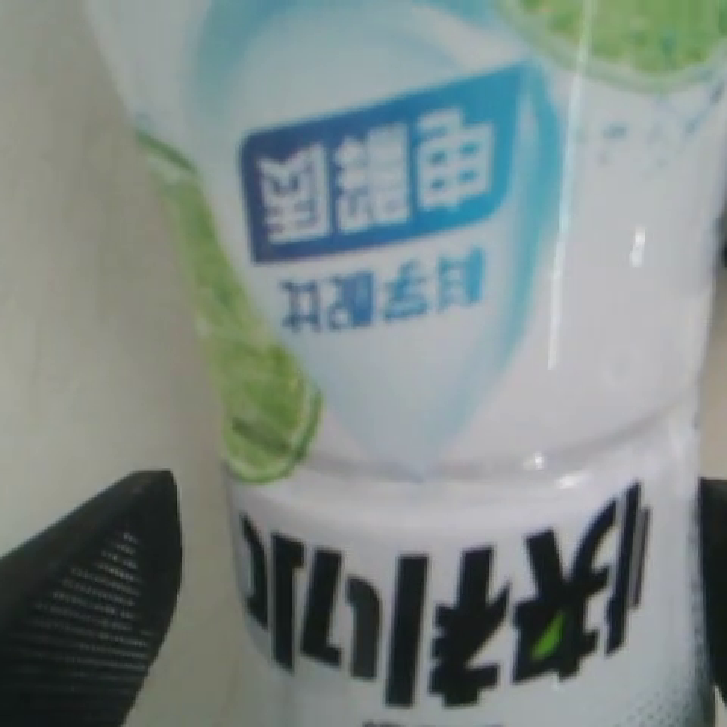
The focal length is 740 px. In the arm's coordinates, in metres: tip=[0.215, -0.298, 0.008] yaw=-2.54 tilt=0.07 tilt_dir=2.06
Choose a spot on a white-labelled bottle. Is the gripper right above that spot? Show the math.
White-labelled bottle: pixel (452, 379)
Where the gripper would land: (443, 450)
Error right in the image ≈ 0.000 m
Error up in the image ≈ 0.050 m
Image right, in the arm's axes = (cos(yaw), sin(yaw)) = (cos(-2.54), sin(-2.54)) = (-0.824, -0.566)
Image up, in the arm's axes = (-sin(yaw), cos(yaw)) = (0.566, -0.824)
Move = error right × image right + error up × image up = 0.000 × (-0.824, -0.566) + 0.050 × (0.566, -0.824) = (0.028, -0.041) m
Target = tip + move = (0.215, -0.298) + (0.028, -0.041) = (0.243, -0.339) m
Distance to move = √(0.028² + (-0.041)²) = 0.050 m
Lined up (within 0.02 m)? 0.050 ≥ 0.02, so no
